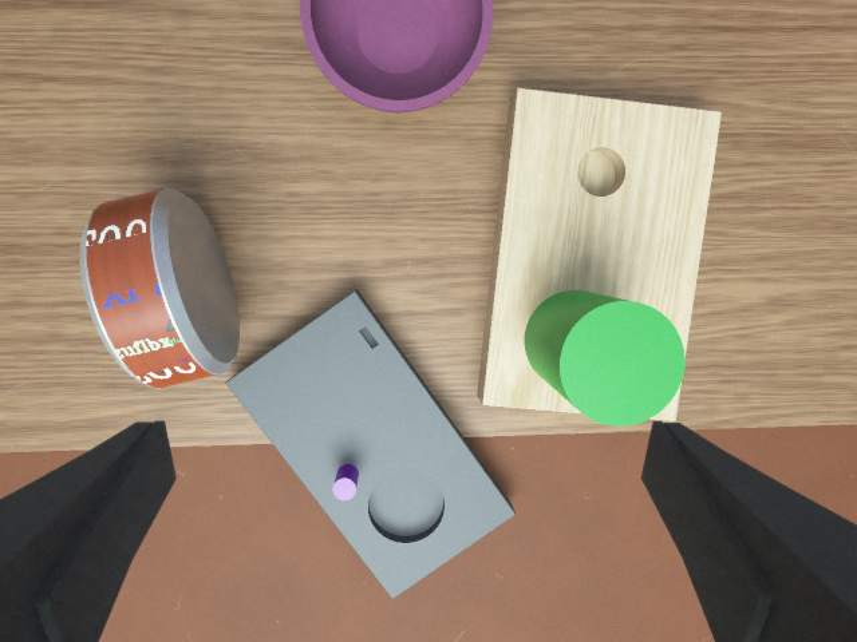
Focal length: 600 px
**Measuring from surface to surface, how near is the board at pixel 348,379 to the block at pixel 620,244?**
2 cm

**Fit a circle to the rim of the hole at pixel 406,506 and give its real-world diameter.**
4 cm

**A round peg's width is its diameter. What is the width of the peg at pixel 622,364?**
5 cm

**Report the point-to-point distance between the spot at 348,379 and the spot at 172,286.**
10 cm

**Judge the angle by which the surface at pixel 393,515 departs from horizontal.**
0 degrees

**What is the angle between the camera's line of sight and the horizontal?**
83 degrees

